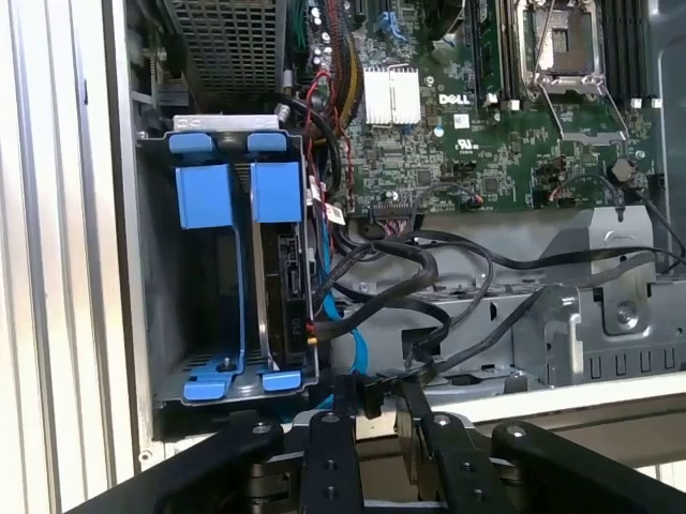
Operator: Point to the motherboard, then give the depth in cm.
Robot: [482, 140], 35 cm
